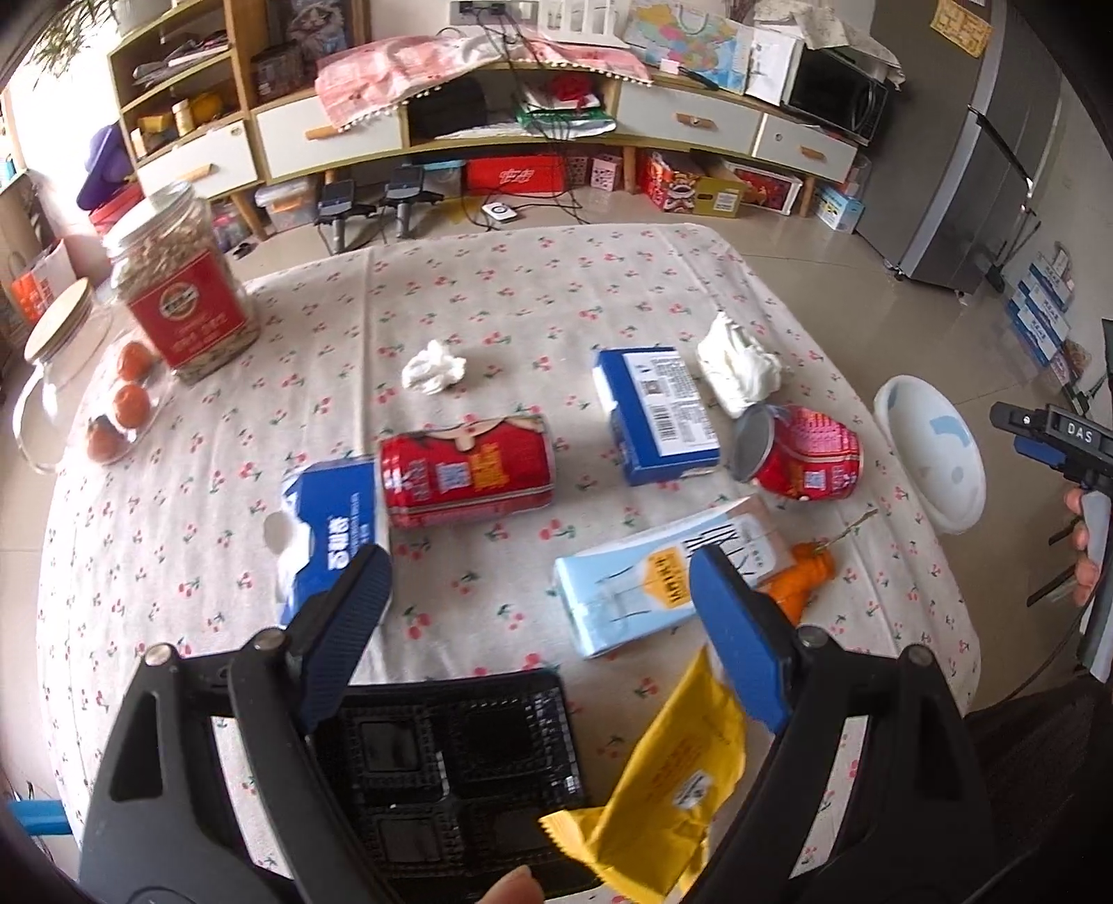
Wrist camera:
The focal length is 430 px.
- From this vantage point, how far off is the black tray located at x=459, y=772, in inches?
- The camera is 6.0 in from the black tray located at x=459, y=772.
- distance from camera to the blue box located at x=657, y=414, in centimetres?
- Around 25.2 cm.
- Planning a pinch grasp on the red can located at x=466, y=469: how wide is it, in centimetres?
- The red can located at x=466, y=469: about 4.5 cm.
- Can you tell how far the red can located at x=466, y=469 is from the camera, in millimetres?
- Roughly 199 mm from the viewpoint.
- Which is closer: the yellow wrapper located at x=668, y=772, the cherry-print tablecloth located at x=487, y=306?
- The closer one is the yellow wrapper.
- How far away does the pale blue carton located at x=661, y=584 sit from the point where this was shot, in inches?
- Around 7.1 in.
